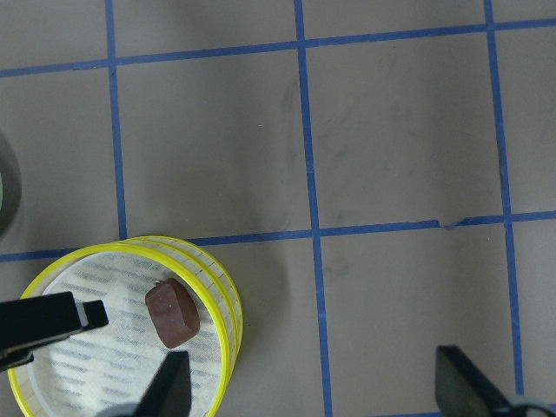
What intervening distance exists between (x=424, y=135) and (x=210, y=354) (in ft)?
1.182

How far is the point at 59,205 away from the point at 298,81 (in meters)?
0.344

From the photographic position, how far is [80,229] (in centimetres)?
51.4

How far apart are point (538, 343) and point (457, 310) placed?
0.107 metres

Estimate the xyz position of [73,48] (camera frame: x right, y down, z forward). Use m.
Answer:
(-0.270, -0.203, 0.514)

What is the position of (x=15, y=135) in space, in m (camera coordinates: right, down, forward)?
(-0.346, -0.092, 0.517)

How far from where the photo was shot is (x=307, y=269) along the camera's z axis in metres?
0.504

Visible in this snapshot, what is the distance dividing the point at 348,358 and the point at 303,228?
6.74 inches

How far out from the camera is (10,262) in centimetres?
51.6

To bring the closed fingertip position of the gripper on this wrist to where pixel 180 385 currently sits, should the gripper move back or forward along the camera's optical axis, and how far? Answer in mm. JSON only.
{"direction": "back", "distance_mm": 29}

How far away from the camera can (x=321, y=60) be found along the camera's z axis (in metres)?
0.505

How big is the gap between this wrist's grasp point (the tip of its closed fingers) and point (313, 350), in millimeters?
365

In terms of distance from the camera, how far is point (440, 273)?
49.8 centimetres

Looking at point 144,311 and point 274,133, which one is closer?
point 144,311

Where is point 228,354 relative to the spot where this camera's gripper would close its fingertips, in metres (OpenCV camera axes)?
(-0.063, 0.084, 0.229)

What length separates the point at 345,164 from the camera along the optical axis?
50.3cm

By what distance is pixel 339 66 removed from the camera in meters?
0.504

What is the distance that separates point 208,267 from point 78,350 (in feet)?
0.526

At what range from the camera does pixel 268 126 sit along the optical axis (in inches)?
19.94

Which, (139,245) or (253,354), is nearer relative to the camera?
(139,245)

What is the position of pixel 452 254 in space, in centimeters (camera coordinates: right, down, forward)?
(21.0, 6.0, 49.8)

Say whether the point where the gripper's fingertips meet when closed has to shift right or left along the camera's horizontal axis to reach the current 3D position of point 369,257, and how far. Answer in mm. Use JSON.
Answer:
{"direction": "right", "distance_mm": 97}

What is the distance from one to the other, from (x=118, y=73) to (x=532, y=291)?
587mm

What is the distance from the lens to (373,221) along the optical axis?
0.501m
